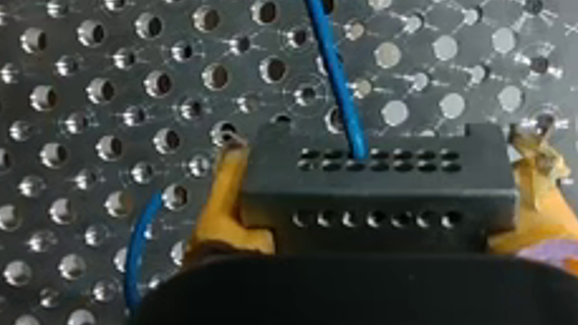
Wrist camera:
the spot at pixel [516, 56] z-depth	24.9 cm
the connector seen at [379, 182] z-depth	11.7 cm
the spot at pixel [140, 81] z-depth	26.9 cm
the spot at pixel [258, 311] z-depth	8.2 cm
